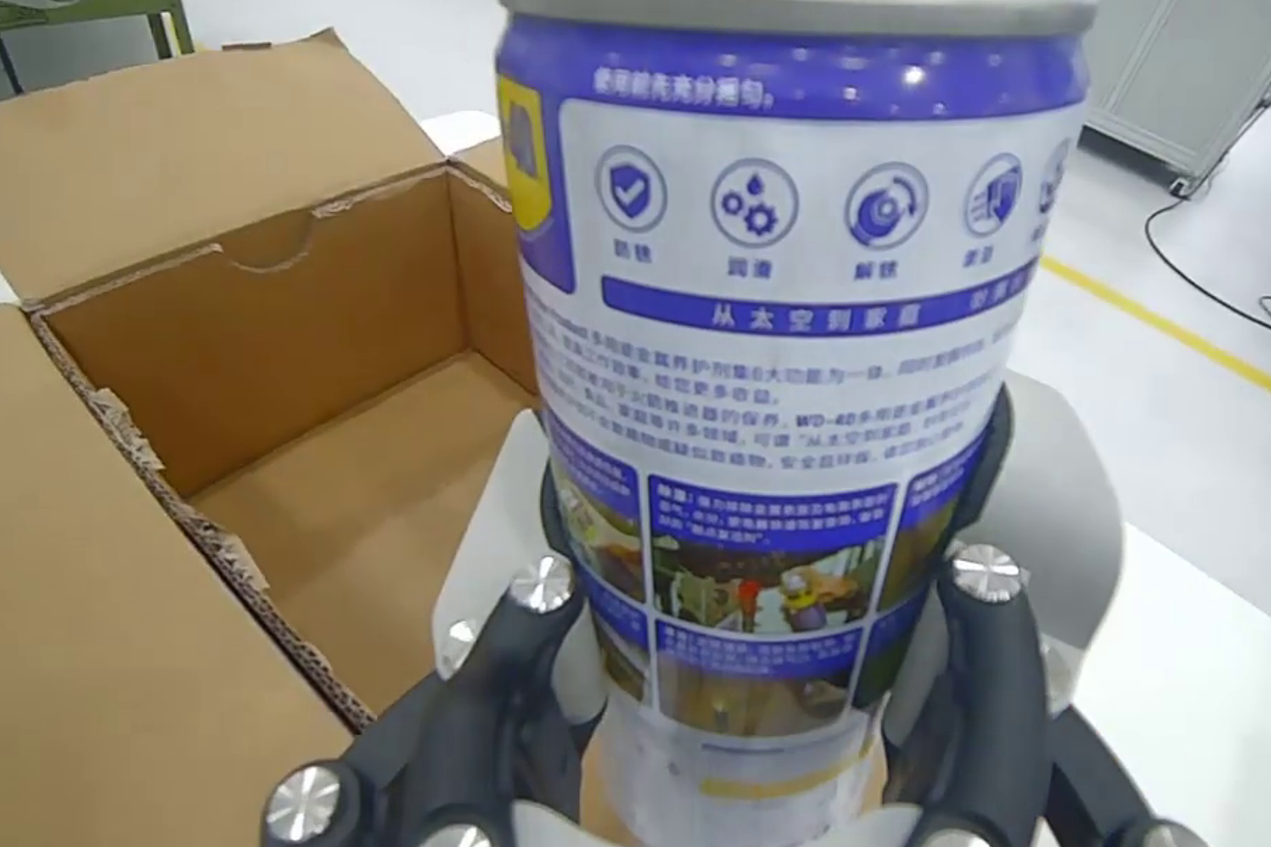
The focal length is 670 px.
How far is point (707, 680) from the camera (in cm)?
9.3
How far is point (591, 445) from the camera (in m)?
0.079
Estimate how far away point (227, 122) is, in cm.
36.1
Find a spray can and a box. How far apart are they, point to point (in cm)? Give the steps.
Spray can: at (793, 90), depth ≈ 5.2 cm
Box: at (170, 506), depth ≈ 23.6 cm
Difference in the image plane ≈ 21.6 cm
Depth difference = 23.6 - 5.2 = 18.4 cm
Straight-line distance = √(difference in the image plane² + depth difference²) = √(21.6² + 18.4²) = 28.4 cm
